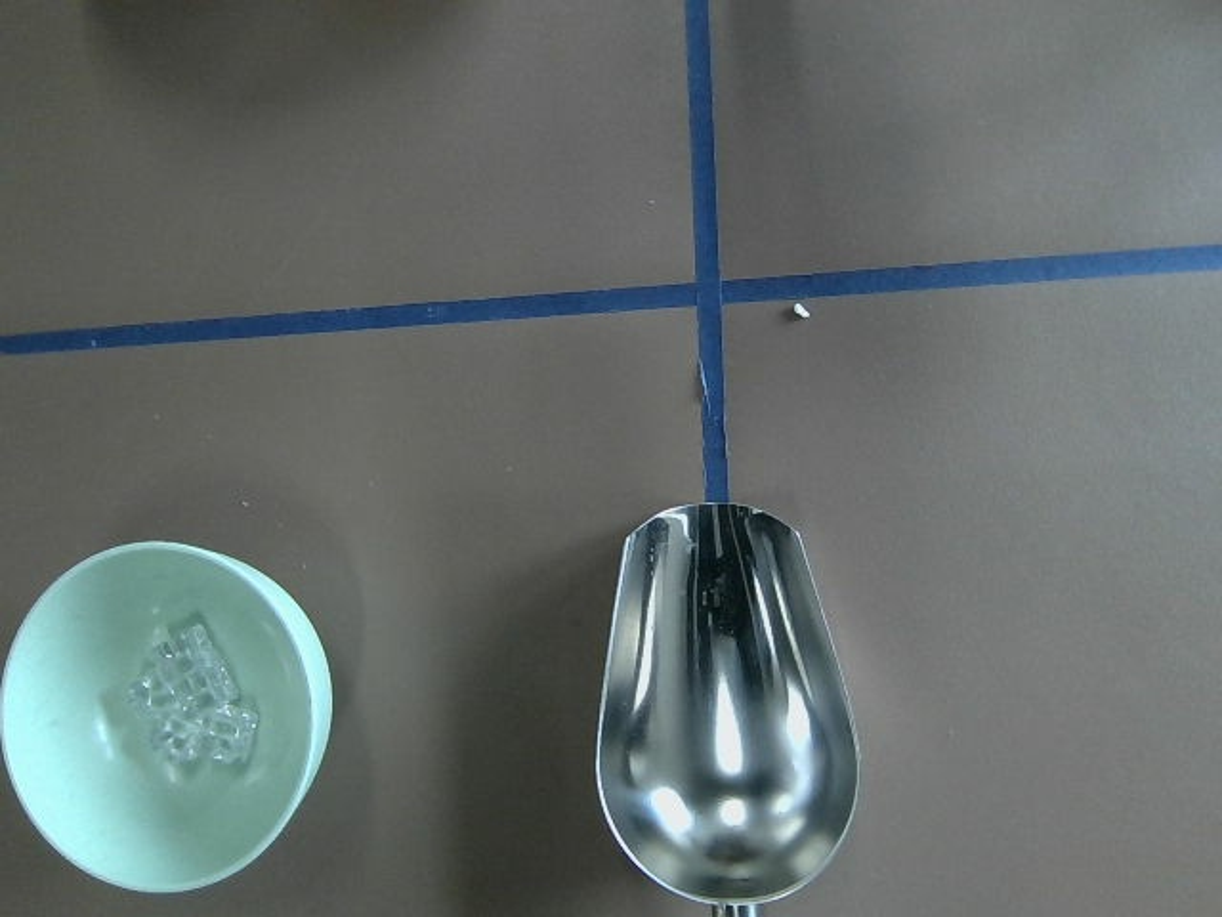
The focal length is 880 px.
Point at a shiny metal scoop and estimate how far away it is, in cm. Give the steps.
Position in the image: (728, 744)
Endpoints: (602, 709), (848, 709)
Size in the image = 848 - 602 = 246 px
Real size ≈ 9.3 cm
Depth = focal length × real size / size in the image = 880 × 9.3 / 246 = 33.3 cm
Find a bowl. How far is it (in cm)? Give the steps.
Position in the image: (146, 820)
Endpoints: (83, 868), (237, 560)
Size in the image = √((237 - 83)² + (868 - 560)²) = 344 px
Real size ≈ 14.0 cm
Depth = focal length × real size / size in the image = 880 × 14.0 / 344 = 35.8 cm
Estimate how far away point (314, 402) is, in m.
0.40
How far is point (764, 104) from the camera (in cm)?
37.6
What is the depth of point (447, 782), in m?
0.38
